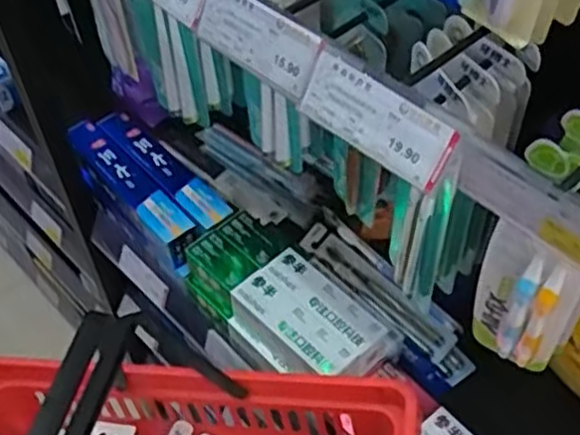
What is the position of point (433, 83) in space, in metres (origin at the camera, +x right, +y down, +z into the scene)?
(0.089, -0.083, 0.448)

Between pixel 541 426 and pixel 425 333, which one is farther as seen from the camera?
pixel 541 426

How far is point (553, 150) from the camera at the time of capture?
40.1 centimetres

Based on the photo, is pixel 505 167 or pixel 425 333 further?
pixel 425 333

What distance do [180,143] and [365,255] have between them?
0.34 m

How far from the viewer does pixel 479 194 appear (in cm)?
39.4

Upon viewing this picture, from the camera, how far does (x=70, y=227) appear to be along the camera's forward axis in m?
1.15

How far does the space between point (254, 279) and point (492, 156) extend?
17.36 inches

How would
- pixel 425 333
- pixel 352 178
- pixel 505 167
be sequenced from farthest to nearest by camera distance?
pixel 425 333 > pixel 352 178 > pixel 505 167

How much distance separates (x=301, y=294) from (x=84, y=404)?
323 millimetres

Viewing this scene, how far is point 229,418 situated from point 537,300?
0.29 m

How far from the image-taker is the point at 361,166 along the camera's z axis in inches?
24.54

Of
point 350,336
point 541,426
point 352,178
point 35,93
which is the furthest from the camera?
point 35,93

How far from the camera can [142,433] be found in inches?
26.68

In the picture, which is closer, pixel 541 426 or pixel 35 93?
pixel 541 426

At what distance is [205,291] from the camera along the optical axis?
32.19 inches

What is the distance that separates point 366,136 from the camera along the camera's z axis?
16.04 inches

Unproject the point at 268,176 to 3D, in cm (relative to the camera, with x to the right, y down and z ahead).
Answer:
(-3.0, -5.6, 98.3)

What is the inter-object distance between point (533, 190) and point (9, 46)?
1.17 meters

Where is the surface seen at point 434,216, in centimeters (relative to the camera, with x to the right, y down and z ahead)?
(10.6, -0.1, 52.4)

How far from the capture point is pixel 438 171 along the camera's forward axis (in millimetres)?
388

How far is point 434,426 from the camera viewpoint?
2.364 ft

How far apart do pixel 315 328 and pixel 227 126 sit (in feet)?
1.42
